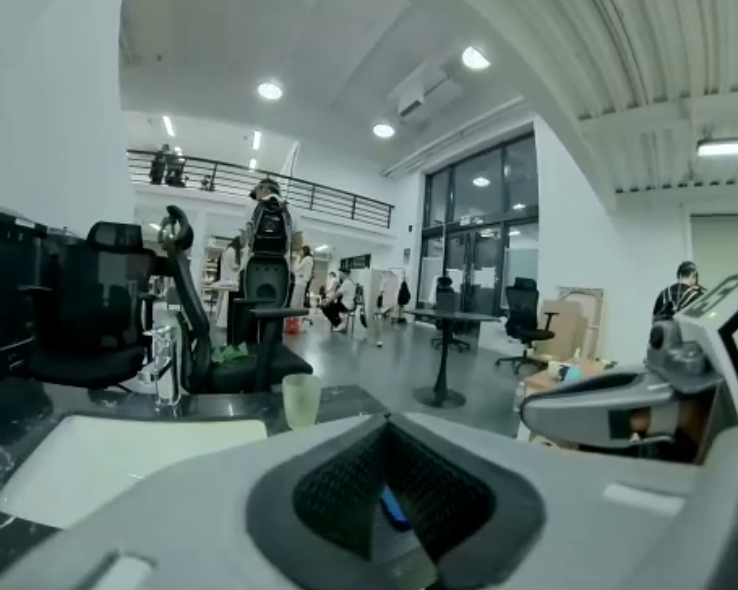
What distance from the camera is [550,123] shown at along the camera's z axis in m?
1.52

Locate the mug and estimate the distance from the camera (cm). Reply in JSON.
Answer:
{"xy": [300, 402], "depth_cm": 44.7}

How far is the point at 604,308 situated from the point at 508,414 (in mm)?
2858

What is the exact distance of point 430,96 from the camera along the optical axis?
4717mm

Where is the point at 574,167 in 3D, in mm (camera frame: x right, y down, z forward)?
(3615, -2311, 3217)

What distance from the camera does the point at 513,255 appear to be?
471.8 cm

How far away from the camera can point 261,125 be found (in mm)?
5542

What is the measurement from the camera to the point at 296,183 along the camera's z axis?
6394mm

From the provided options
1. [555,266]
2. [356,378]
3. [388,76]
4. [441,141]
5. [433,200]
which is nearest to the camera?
[356,378]

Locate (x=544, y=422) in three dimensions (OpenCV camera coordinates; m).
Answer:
(0.121, 0.090, 0.134)

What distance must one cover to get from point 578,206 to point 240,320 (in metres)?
4.99

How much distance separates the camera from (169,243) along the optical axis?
2.578ft

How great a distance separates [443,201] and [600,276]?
4.59 metres

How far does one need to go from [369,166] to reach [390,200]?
1285 mm

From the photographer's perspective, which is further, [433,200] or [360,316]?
[433,200]

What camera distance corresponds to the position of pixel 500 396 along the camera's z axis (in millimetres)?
1973

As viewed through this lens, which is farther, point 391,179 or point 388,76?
point 391,179

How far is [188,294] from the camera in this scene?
32.73 inches
